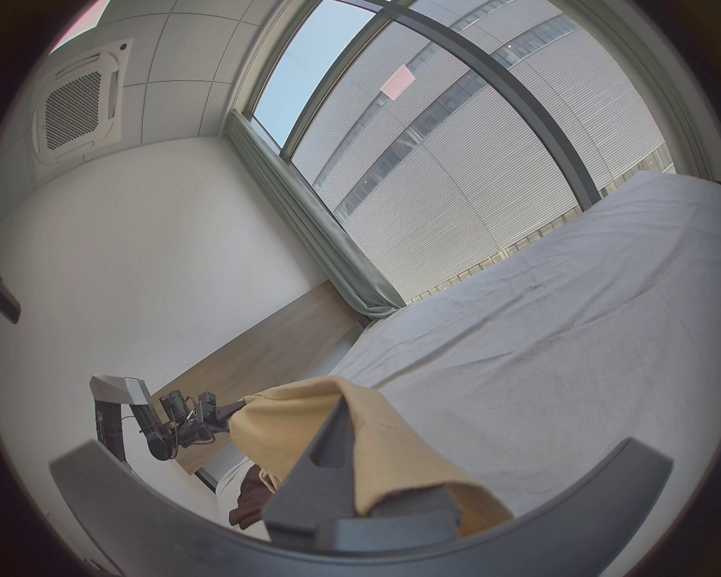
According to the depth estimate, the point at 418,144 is 0.95 m from the camera.
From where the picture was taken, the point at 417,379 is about 0.53 m away.
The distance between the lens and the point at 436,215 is 1.07 m.
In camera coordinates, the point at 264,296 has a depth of 1.19 m.
